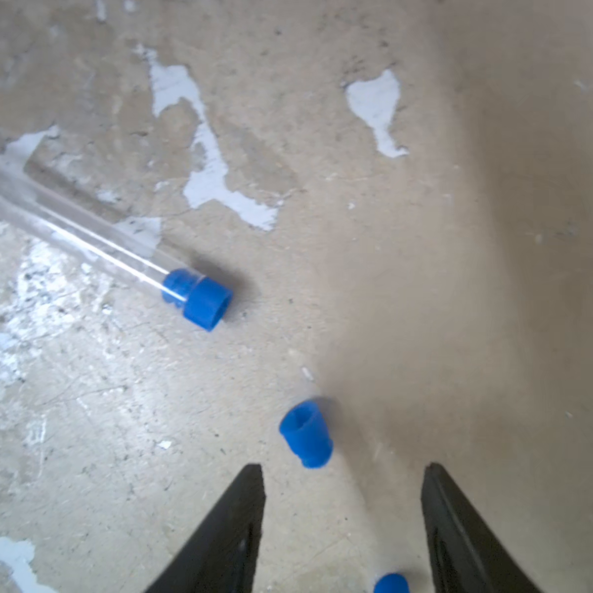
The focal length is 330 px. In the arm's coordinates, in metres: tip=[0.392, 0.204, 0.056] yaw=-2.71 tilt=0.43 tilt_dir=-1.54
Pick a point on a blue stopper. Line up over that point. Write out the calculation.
Blue stopper: at (305, 431)
Going straight down, the gripper lands at: (326, 427)
Gap right in the picture ≈ -0.009 m
Gap up in the picture ≈ 0.001 m
Picture right, in the arm's axes = (cos(yaw), sin(yaw)) = (cos(-2.71), sin(-2.71)) = (-0.908, -0.418)
Picture up, in the arm's axes = (-sin(yaw), cos(yaw)) = (0.418, -0.908)
Move = gap right × picture right + gap up × picture up = -0.009 × (-0.908, -0.418) + 0.001 × (0.418, -0.908) = (0.009, 0.003) m
Goal = tip + move = (0.392, 0.204) + (0.009, 0.003) = (0.401, 0.207) m
Length of the move = √(0.009² + 0.003²) = 0.009 m
Lined up before moving (within 0.02 m)? 0.009 < 0.02, so yes
